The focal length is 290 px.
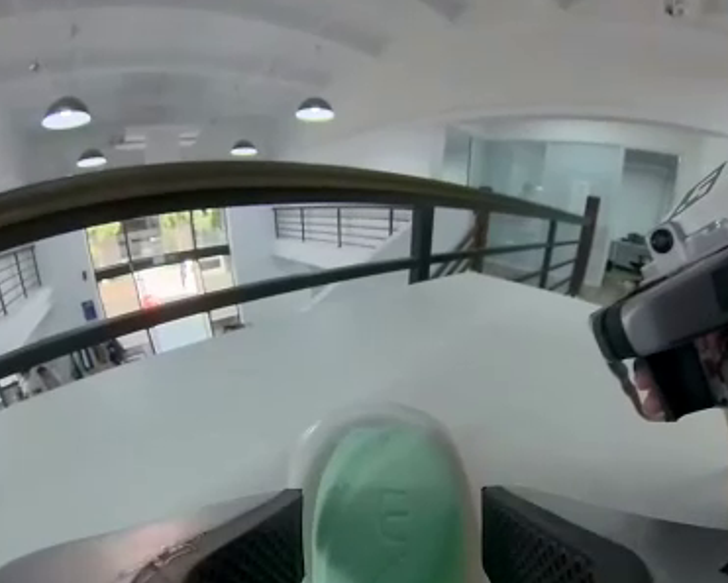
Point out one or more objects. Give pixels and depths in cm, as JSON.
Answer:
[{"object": "railing", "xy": [148, 205], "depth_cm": 49.3}]

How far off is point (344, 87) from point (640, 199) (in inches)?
269.92

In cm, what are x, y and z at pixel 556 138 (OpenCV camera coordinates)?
(394.9, -342.6, 542.8)

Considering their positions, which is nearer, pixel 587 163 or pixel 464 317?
pixel 464 317

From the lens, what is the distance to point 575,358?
1.411ft

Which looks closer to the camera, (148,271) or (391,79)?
(391,79)

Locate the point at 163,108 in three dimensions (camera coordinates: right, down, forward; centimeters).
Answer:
(-467.9, -444.1, 604.1)

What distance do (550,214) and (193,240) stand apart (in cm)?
866.9

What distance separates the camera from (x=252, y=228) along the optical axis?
9253 mm

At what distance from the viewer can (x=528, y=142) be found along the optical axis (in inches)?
232.18

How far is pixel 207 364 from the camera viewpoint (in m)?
0.41

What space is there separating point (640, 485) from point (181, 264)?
921.6cm

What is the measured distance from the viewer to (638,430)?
245 millimetres

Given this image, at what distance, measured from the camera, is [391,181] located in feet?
2.86

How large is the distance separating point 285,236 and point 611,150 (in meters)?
9.16

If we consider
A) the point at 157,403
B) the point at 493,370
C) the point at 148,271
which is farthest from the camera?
the point at 148,271

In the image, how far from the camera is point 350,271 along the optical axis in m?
0.90

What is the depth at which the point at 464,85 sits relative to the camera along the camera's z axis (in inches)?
177.46
